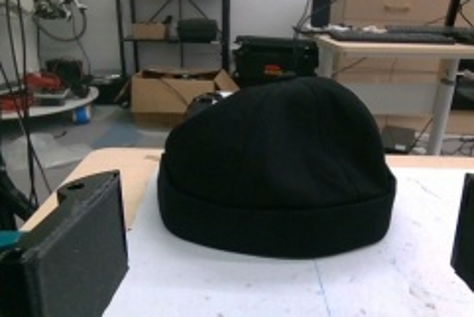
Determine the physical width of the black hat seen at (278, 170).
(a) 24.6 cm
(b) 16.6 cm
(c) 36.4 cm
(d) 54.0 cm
(b)
